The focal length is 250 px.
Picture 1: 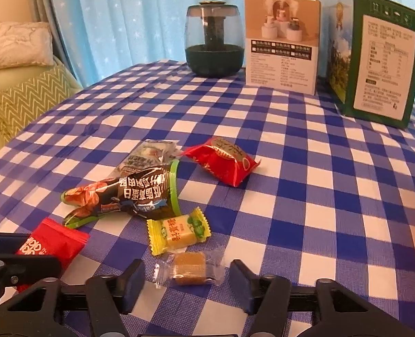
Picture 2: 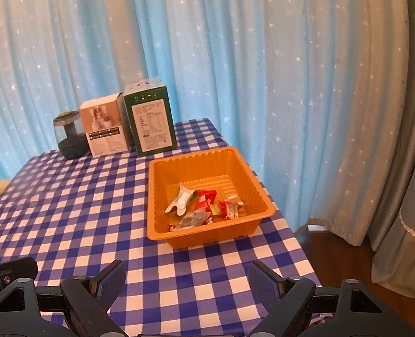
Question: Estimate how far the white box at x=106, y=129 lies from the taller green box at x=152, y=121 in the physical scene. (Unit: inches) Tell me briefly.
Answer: approx 7.1 inches

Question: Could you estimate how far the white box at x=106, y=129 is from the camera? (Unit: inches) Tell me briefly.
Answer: 31.4 inches or so.

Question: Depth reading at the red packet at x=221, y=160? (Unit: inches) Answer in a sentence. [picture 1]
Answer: It's 9.0 inches away.

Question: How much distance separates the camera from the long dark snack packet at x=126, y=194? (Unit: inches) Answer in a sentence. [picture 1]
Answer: It's roughly 7.6 inches from the lens.

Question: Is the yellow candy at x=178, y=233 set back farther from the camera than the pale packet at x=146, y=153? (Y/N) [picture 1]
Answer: N.

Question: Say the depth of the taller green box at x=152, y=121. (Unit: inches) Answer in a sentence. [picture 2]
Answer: Its depth is about 29.1 inches.

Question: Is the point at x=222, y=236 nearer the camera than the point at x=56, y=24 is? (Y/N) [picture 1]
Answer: Y.

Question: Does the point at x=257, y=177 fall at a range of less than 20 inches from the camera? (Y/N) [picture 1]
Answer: Y.

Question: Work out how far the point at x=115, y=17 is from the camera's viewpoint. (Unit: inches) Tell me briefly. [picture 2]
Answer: Maybe 31.2 inches.

